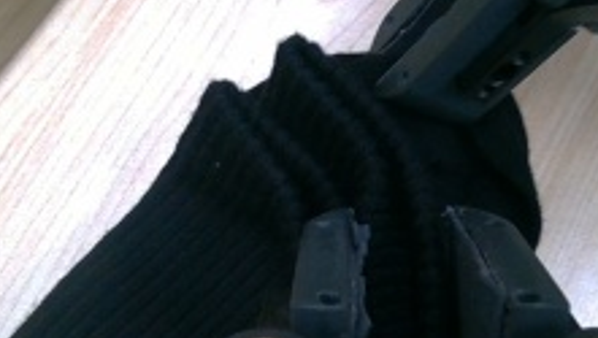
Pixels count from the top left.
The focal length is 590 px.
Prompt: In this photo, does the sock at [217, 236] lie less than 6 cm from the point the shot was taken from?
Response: No.

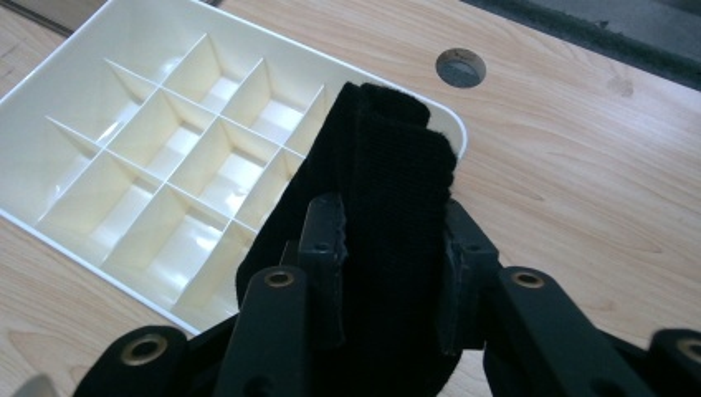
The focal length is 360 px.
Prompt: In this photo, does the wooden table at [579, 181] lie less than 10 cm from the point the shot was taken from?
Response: No.

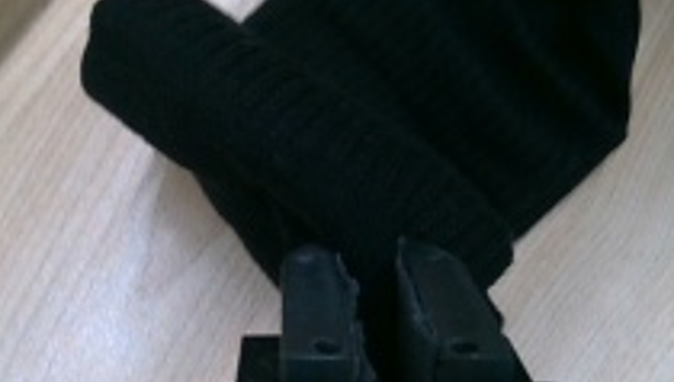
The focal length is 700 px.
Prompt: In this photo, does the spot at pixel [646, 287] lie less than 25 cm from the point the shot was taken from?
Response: Yes.

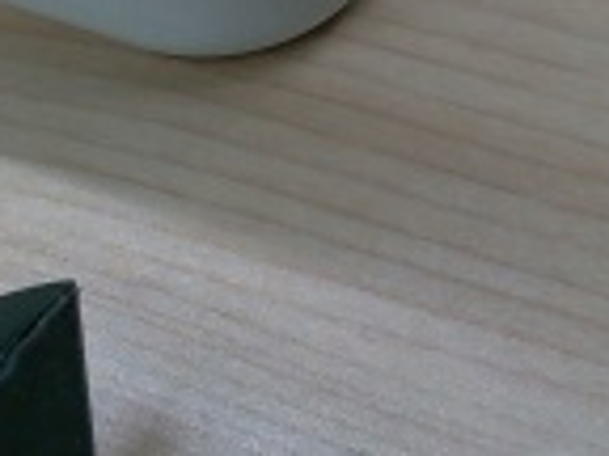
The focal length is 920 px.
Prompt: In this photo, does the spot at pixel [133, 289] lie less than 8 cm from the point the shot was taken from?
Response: No.

